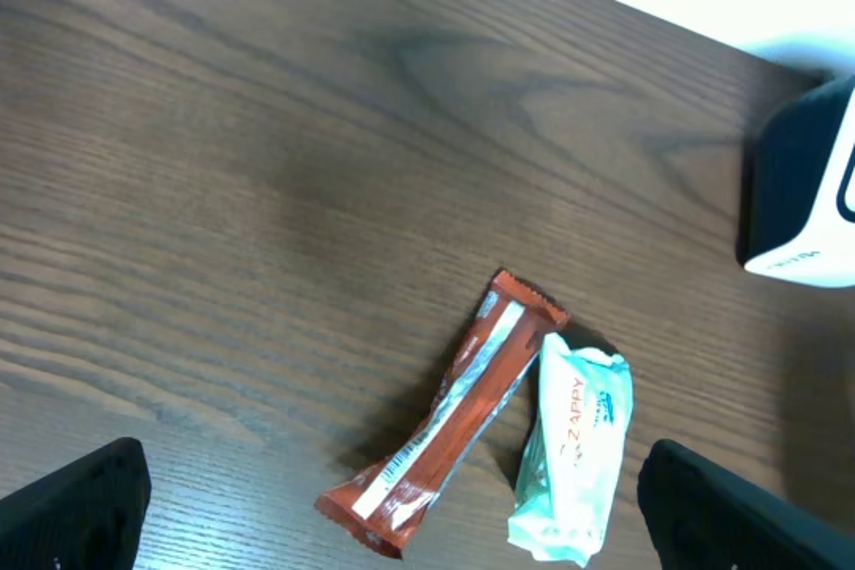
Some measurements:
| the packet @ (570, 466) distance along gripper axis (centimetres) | 12.6 |
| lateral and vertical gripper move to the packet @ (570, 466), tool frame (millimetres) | right: 92, down: 128 |
